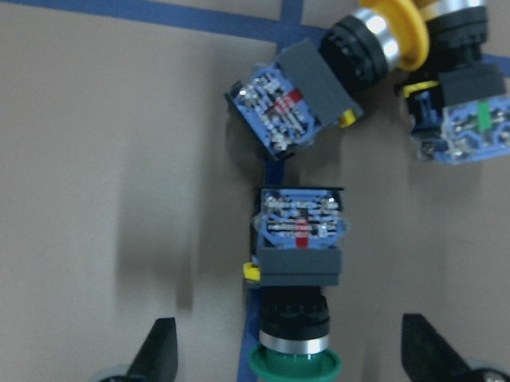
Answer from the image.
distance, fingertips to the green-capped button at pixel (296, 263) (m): 0.035
